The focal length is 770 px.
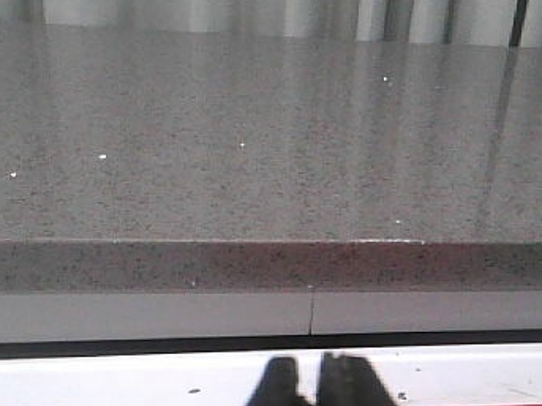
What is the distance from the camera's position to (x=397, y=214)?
23.84 inches

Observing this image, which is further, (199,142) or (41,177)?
(199,142)

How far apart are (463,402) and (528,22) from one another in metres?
0.803

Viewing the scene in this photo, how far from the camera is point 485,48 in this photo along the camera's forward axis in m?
1.197

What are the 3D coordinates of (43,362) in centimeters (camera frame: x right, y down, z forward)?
(-16.3, 11.5, 56.8)

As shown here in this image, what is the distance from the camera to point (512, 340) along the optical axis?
61.7 centimetres

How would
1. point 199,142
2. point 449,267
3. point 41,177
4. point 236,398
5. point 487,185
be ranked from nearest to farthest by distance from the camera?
point 236,398 < point 449,267 < point 41,177 < point 487,185 < point 199,142

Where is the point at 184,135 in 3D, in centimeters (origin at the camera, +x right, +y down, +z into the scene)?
(-8.2, -6.4, 74.3)

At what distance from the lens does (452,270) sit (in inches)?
22.72

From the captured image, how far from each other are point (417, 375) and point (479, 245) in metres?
0.107

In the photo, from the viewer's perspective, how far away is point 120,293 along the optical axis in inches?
22.13

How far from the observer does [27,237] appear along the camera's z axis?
0.537 meters

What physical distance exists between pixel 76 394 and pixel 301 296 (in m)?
0.172

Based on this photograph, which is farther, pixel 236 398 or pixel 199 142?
pixel 199 142

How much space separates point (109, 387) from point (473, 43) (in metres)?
0.854

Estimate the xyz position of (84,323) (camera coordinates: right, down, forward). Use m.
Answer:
(-0.136, 0.088, 0.574)

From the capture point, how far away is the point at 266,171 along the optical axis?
0.672 metres

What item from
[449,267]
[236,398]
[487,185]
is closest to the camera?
[236,398]

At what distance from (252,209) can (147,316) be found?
0.112 m

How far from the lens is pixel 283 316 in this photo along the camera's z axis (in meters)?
0.590

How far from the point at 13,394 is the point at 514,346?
1.237ft

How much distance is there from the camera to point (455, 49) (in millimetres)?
1163

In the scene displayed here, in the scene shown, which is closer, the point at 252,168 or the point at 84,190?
the point at 84,190
